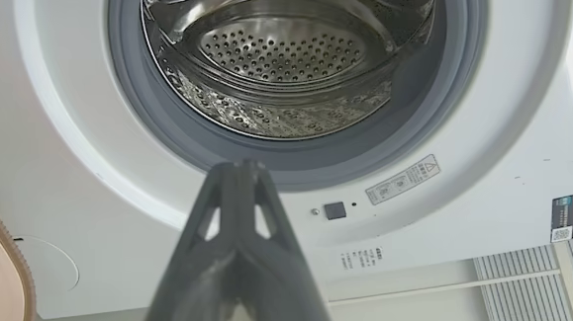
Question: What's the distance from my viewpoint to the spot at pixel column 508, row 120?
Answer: That's 0.49 m.

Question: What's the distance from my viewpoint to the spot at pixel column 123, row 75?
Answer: That's 0.47 m.

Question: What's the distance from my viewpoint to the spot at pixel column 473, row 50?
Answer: That's 0.45 m.

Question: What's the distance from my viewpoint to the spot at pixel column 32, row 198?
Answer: That's 0.55 m.

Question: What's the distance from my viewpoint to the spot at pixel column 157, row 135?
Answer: That's 0.51 m.

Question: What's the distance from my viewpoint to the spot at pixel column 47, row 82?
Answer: That's 0.47 m.

